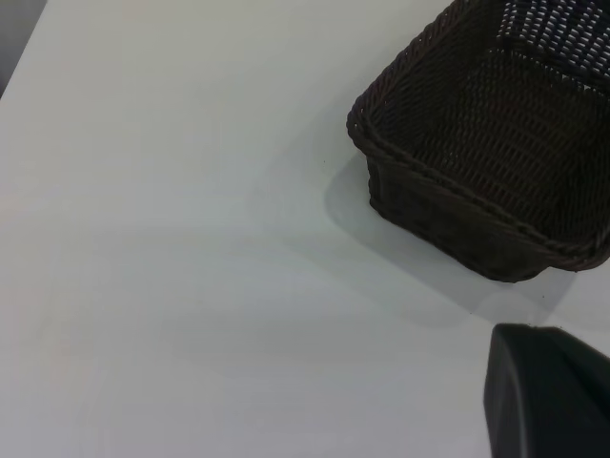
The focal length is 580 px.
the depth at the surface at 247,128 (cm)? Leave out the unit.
54.5
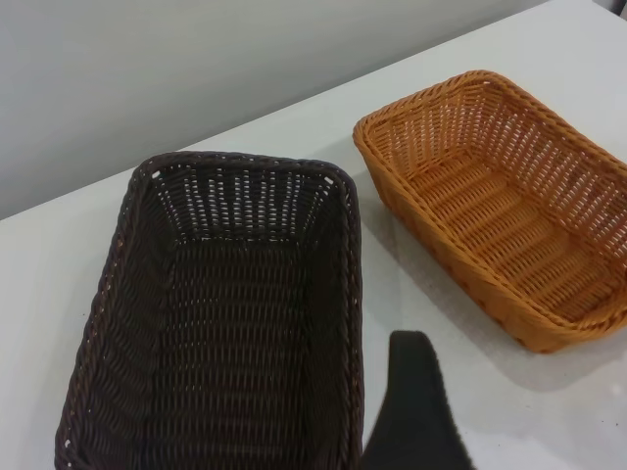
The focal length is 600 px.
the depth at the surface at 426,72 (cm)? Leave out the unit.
81.8
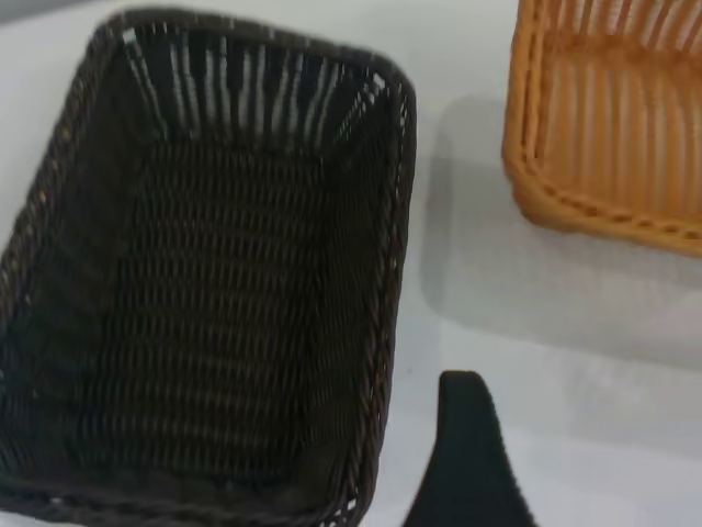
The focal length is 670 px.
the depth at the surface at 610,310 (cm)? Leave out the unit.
49.6
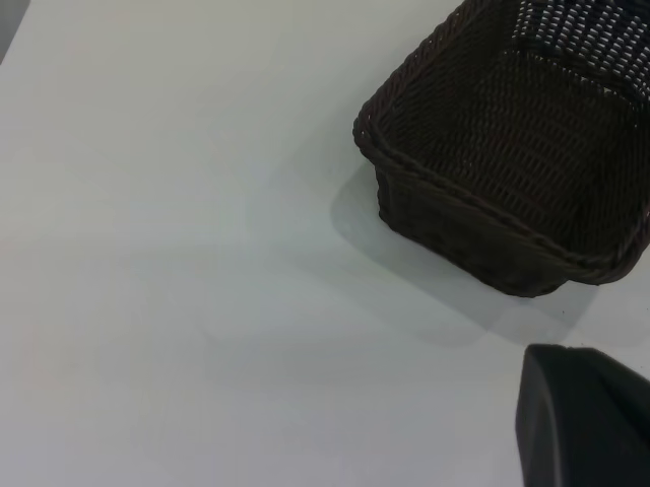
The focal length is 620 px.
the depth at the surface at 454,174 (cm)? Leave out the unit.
51.7
